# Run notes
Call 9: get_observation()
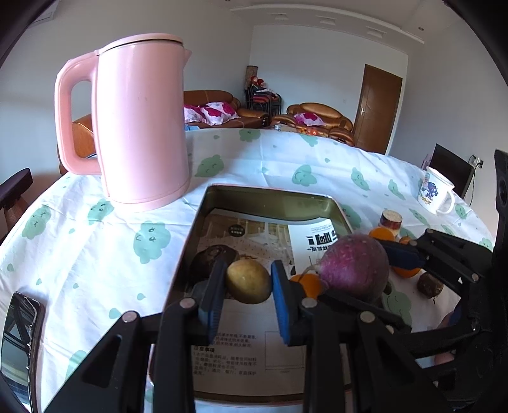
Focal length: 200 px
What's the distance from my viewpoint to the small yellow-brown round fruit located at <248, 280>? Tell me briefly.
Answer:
Maybe 0.10m.
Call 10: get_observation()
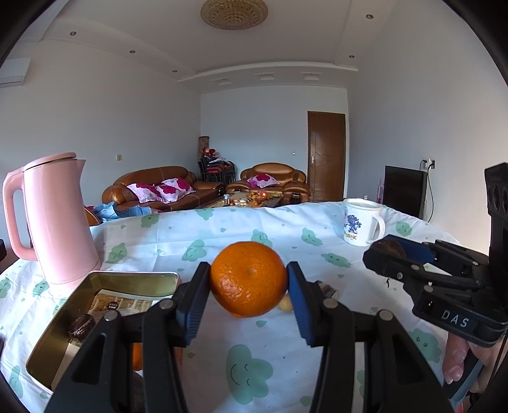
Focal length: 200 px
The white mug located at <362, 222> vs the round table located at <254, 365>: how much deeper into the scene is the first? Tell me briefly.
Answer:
I'd say 0.23m.
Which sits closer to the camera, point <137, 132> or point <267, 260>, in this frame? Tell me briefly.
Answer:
Point <267, 260> is closer.
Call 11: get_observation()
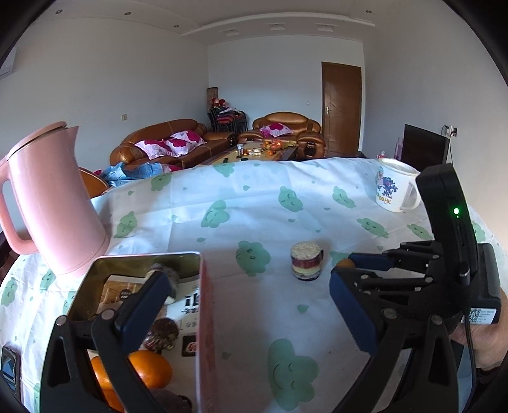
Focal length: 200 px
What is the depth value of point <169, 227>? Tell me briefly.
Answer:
Depth: 0.31m.
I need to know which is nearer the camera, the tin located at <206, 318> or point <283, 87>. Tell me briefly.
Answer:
Going with the tin located at <206, 318>.
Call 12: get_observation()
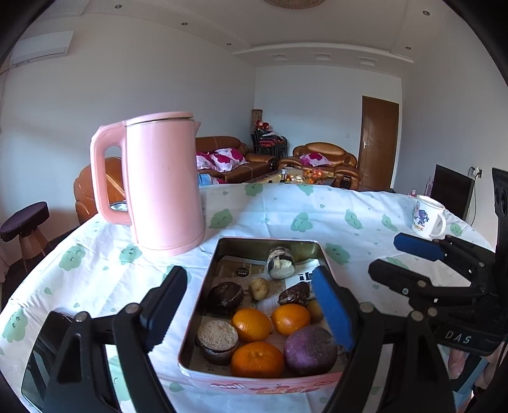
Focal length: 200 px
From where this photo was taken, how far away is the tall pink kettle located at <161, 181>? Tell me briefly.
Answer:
Looks like 0.26m.
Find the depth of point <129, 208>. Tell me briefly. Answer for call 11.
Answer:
0.33m.
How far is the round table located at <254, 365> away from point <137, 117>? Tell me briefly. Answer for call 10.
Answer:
approx 3.47m
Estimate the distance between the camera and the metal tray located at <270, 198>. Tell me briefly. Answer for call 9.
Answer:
About 0.22m.
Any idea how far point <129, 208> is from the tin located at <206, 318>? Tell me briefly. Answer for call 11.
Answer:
approx 0.29m
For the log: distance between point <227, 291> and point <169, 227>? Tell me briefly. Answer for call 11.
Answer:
About 0.17m.
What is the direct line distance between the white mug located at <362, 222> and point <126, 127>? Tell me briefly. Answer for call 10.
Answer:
It's about 3.21m.
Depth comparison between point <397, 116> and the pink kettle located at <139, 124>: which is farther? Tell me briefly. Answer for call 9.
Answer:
Farther: point <397, 116>
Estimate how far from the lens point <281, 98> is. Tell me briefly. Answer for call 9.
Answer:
The camera is 3.68m from point <281, 98>.
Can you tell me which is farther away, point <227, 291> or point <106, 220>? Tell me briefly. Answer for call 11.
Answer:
Farther: point <106, 220>
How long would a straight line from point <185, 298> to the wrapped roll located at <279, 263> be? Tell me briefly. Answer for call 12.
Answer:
It comes to 0.13m.
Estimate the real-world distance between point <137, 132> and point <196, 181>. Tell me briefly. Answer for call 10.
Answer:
I get 1.59m.
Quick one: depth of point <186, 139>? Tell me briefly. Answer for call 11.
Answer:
About 2.63m from the camera.
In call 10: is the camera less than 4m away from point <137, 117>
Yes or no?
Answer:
Yes.
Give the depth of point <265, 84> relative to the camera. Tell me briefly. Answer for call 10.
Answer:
About 3.75m.
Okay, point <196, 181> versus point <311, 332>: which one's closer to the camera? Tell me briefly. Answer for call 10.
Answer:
Point <311, 332>, by the look of it.
